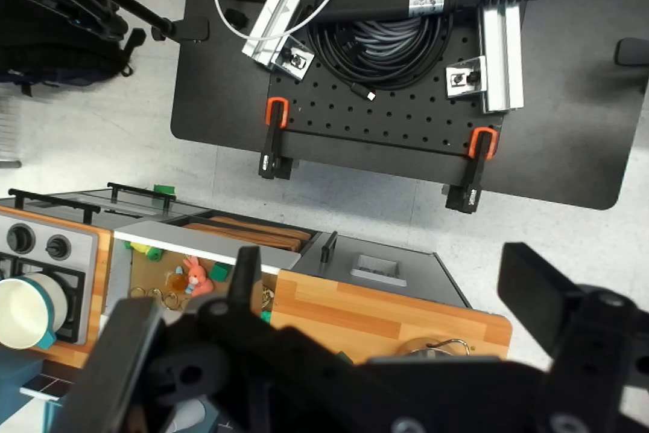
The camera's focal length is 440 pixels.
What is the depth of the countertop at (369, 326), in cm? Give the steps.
True size ≈ 39.4 cm
Edges: (272, 306), (506, 355)
Size in the image = sqrt((506 - 272)^2 + (355 - 306)^2) = 239 px
Depth = focal length * true size / size in the image = 440 * 39.4 / 239 = 72.5 cm
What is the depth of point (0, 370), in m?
0.772
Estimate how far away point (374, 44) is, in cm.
54.5
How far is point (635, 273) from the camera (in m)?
1.179
